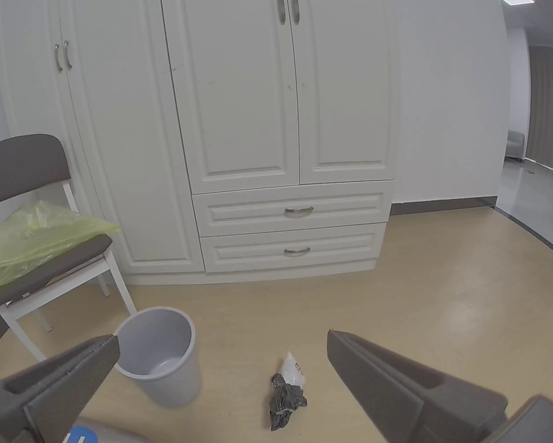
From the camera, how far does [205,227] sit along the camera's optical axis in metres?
0.865

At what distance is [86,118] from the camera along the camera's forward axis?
590 millimetres

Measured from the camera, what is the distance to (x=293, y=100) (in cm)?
71.4

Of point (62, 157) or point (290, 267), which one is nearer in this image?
point (62, 157)

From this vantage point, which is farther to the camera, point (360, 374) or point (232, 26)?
point (232, 26)

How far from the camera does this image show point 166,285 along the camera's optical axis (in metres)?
0.978

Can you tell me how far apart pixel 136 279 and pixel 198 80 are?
910mm

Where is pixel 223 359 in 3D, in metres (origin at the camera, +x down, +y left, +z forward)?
(0.461, 0.157, 0.678)

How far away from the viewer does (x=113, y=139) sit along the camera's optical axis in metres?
0.650

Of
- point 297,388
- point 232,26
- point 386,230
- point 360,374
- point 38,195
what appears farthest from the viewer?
point 386,230

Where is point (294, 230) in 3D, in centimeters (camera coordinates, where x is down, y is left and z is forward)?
(3.4, -7.2, 93.0)

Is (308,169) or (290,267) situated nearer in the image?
(308,169)

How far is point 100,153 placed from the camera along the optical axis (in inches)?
25.94

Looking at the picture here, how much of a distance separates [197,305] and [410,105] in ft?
5.443

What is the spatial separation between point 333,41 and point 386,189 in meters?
0.572

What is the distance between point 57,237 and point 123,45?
0.651 m

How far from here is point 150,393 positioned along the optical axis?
429 mm

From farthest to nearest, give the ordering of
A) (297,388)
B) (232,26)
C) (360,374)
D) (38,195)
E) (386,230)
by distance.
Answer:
(386,230)
(38,195)
(232,26)
(297,388)
(360,374)

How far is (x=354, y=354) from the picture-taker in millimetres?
79

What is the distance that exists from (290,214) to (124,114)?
0.710 m

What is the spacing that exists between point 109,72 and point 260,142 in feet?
1.909

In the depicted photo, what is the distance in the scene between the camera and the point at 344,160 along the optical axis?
2.737ft

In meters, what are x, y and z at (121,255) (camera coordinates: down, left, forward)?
(0.158, 0.687, 0.864)
